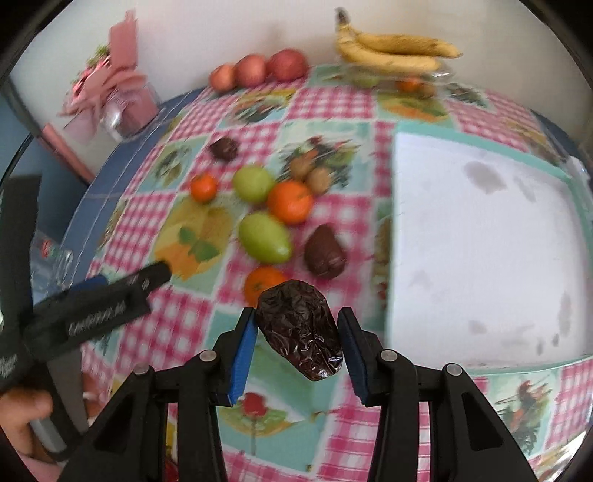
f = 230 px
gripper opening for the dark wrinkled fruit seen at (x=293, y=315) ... 3 cm.
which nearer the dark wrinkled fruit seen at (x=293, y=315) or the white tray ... The dark wrinkled fruit.
